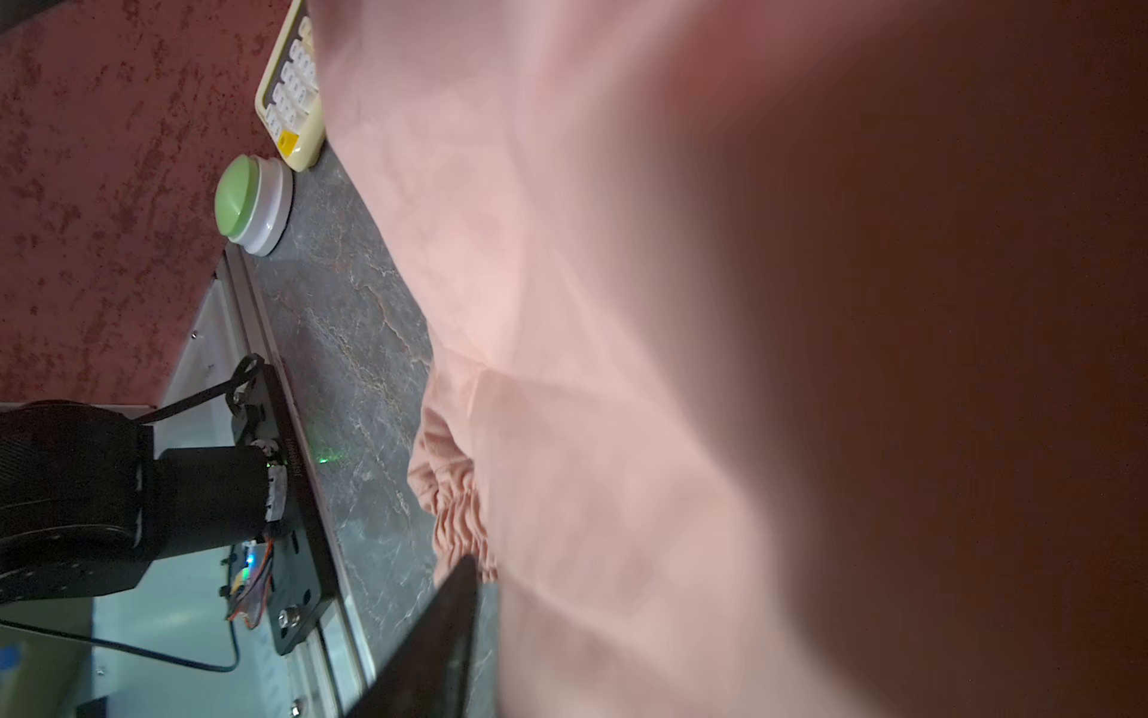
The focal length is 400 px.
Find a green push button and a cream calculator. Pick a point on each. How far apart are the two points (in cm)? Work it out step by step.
Green push button: pixel (249, 199), depth ≈ 34.9 cm
Cream calculator: pixel (292, 93), depth ≈ 33.5 cm
Difference across the image ≈ 9.1 cm
Depth difference = 34.9 - 33.5 = 1.4 cm
Distance = √(difference across the image² + depth difference²) = √(9.1² + 1.4²) = 9.2 cm
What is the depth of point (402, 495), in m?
0.23
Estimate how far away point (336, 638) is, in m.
0.24
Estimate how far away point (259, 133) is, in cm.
41.8
